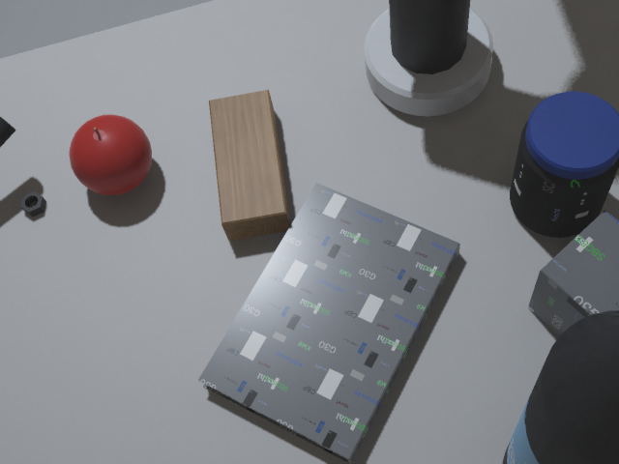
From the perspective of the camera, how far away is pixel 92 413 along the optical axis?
0.712 m

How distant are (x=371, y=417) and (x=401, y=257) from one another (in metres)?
0.137

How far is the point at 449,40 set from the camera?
0.744 m

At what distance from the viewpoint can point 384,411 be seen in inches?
26.99

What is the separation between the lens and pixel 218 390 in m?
0.688

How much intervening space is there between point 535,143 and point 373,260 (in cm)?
16.5

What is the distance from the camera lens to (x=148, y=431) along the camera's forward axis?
0.699 metres

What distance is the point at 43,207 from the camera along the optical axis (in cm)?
80.0

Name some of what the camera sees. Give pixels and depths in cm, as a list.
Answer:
- book (331, 320): 70.4 cm
- block (249, 166): 76.0 cm

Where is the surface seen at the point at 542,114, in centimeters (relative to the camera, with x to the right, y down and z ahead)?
(17.8, -9.0, 65.9)

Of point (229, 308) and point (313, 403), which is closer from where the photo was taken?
point (313, 403)

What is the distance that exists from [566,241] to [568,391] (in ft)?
1.069

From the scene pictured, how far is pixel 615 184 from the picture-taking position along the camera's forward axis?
751 millimetres

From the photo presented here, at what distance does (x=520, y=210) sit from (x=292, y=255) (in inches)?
7.74

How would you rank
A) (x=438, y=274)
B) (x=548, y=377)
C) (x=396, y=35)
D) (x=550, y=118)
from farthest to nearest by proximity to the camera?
(x=396, y=35) > (x=438, y=274) > (x=550, y=118) > (x=548, y=377)

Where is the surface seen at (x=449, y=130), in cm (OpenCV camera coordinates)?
(12.9, -9.4, 79.4)

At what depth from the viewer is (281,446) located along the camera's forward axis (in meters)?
0.682

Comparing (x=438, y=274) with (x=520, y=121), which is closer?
(x=438, y=274)
